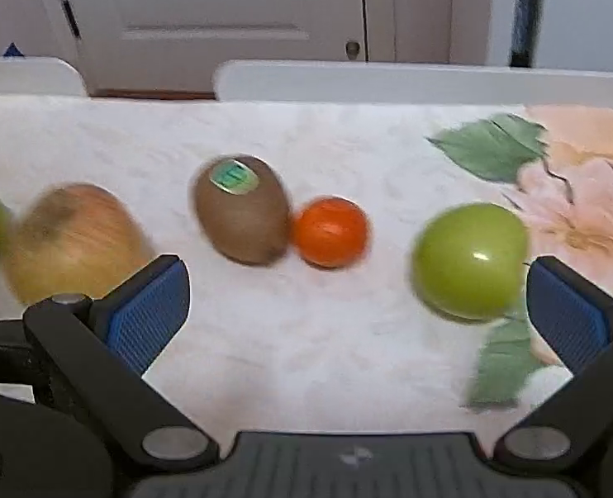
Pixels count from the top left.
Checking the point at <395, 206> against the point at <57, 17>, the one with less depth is the point at <395, 206>.
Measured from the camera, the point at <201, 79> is 1.54 meters away.
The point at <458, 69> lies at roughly 0.35 meters from the camera.
